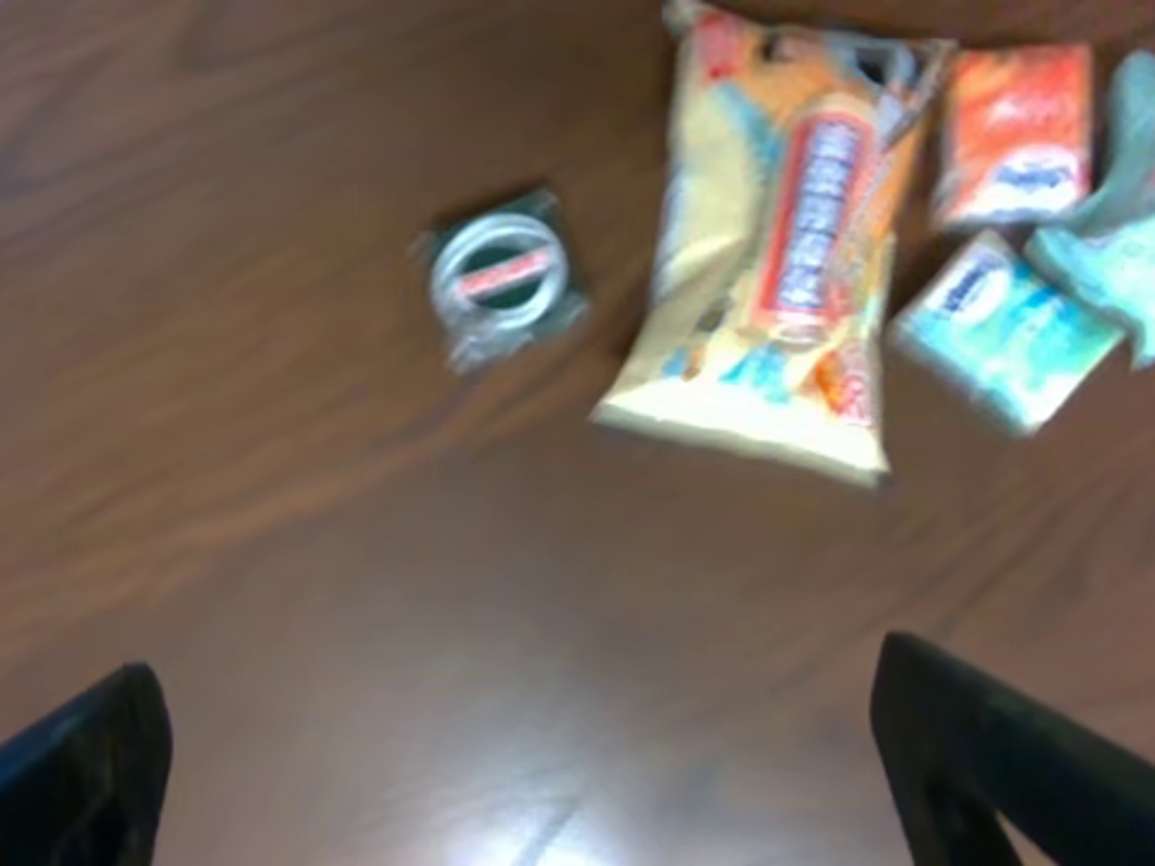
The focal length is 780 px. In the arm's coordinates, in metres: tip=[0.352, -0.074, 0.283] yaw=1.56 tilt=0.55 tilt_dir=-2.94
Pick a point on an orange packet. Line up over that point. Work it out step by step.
Orange packet: at (1014, 121)
Where the gripper would land: (580, 567)
Offset right in the image ≈ 0.195 m
Offset up in the image ≈ 0.201 m
Image right, in the arm's axes = (cos(yaw), sin(yaw)) = (cos(1.56), sin(1.56)) = (0.011, 1.000)
Image up, in the arm's axes = (-sin(yaw), cos(yaw)) = (-1.000, 0.011)
Move = offset right × image right + offset up × image up = 0.195 × (0.011, 1.000) + 0.201 × (-1.000, 0.011) = (-0.199, 0.197) m
Target = tip + move = (0.352, -0.074) + (-0.199, 0.197) = (0.153, 0.123) m
Distance to move = √((-0.199)² + 0.197²) = 0.280 m
Lined up already (within 0.02 m)? 0.280 ≥ 0.02, so no
